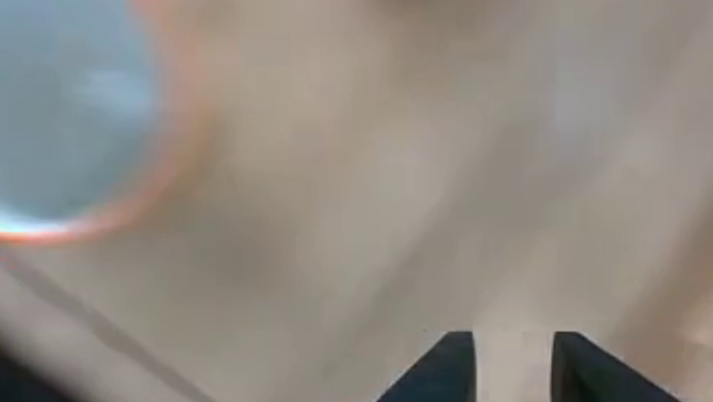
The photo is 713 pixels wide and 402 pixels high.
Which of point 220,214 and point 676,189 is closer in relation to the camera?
point 220,214

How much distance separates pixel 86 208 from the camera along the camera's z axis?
0.678ft

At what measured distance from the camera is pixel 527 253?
356mm

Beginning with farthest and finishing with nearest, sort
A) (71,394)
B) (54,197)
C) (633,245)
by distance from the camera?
(633,245), (71,394), (54,197)

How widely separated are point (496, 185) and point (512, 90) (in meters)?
0.06

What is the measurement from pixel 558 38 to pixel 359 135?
109 millimetres

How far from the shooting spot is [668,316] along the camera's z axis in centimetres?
35.7

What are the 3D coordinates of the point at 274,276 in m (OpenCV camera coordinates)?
(-0.035, 0.034, 0.307)

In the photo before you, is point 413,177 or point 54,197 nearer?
point 54,197

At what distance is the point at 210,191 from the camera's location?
30.8 centimetres

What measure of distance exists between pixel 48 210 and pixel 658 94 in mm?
310

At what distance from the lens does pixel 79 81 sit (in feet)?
0.71

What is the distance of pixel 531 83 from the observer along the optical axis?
32.0 centimetres

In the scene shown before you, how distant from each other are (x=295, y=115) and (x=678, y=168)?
217mm

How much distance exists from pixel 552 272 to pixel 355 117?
13.8 centimetres

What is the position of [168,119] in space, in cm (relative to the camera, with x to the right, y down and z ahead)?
(-5.3, -2.3, 20.5)

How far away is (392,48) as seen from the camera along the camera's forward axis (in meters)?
0.32

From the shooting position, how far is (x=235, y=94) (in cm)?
31.2

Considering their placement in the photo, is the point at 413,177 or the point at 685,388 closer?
the point at 413,177

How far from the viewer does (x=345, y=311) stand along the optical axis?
0.31 metres

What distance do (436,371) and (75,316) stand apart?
0.955 feet

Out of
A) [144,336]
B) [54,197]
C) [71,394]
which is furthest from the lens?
[71,394]

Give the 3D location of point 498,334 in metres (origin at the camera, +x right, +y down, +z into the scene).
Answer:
(0.077, 0.072, 0.352)
